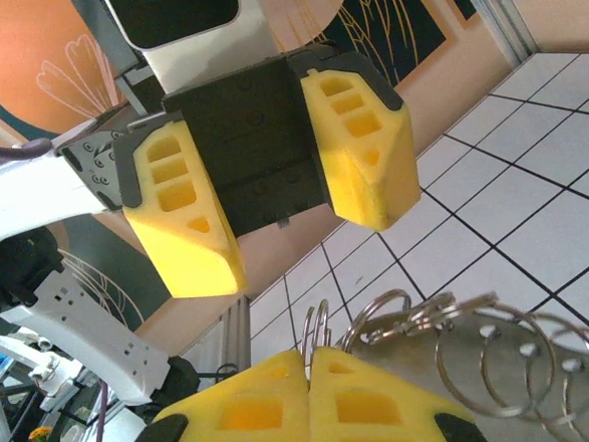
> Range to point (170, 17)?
14.1 centimeters
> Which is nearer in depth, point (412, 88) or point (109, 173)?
Point (109, 173)
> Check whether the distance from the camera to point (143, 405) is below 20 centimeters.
Nope
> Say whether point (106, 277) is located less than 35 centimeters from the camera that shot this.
Nope
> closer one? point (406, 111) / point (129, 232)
Point (406, 111)
